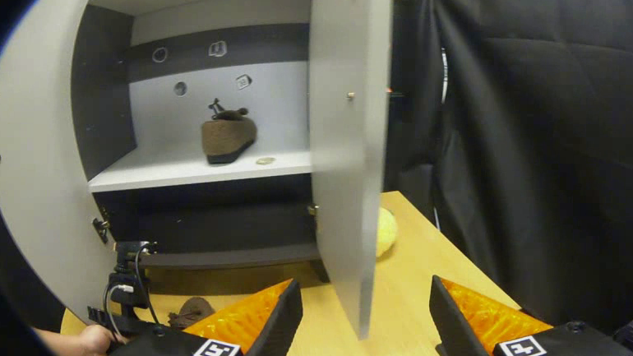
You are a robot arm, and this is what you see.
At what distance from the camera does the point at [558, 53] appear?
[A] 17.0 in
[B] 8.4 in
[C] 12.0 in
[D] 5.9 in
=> A
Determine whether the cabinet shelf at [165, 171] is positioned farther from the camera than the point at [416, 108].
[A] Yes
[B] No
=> B
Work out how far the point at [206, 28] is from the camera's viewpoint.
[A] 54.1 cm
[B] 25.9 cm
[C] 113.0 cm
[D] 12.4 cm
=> A
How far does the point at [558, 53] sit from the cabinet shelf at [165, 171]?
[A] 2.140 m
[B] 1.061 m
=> B
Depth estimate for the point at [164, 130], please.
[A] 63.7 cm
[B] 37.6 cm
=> A
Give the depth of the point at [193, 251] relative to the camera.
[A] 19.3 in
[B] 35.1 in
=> A
